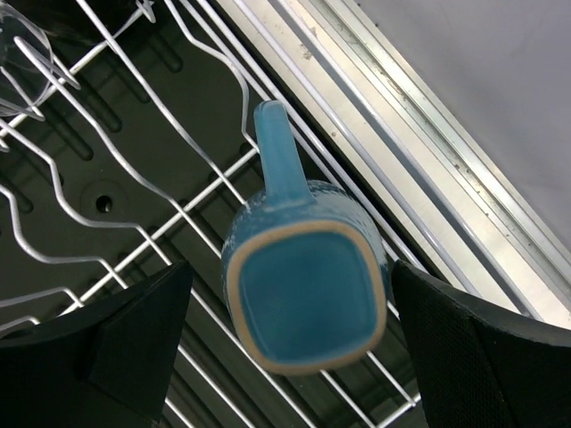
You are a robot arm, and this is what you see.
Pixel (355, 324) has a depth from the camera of 0.114 m.
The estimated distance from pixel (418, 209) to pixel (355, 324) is 0.173 m.
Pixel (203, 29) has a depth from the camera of 0.225 m.
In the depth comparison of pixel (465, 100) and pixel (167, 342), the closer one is pixel (167, 342).
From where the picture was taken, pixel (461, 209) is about 0.268 m away.
